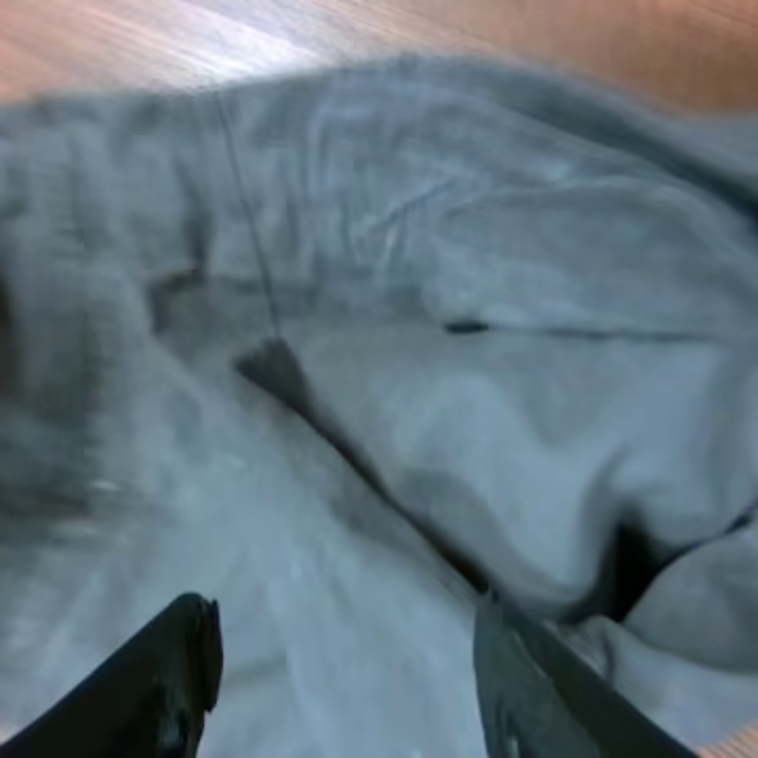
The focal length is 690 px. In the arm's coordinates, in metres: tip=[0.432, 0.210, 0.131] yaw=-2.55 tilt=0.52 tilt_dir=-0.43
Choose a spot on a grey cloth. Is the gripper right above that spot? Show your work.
Grey cloth: at (407, 312)
Where the gripper would land: (467, 487)
Offset right in the picture ≈ -0.022 m
Offset up in the picture ≈ 0.059 m
Picture right, in the arm's axes = (cos(yaw), sin(yaw)) = (cos(-2.55), sin(-2.55)) = (-0.830, -0.558)
Picture up, in the arm's axes = (-sin(yaw), cos(yaw)) = (0.558, -0.830)
Move = offset right * picture right + offset up * picture up = -0.022 * (-0.830, -0.558) + 0.059 * (0.558, -0.830) = (0.051, -0.037) m
Target = tip + move = (0.432, 0.210) + (0.051, -0.037) = (0.483, 0.173) m
Distance to move = sqrt(0.051^2 + (-0.037)^2) = 0.063 m
Lined up (within 0.02 m)? 0.063 >= 0.02, so no
